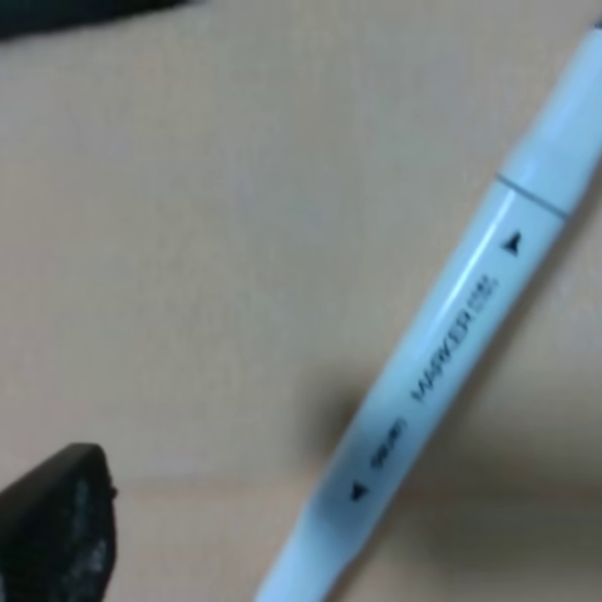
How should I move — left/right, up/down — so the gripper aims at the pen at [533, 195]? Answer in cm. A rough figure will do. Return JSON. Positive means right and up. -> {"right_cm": 3, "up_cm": 4}
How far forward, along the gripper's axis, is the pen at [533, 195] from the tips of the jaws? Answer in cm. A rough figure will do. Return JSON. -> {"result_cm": 4}
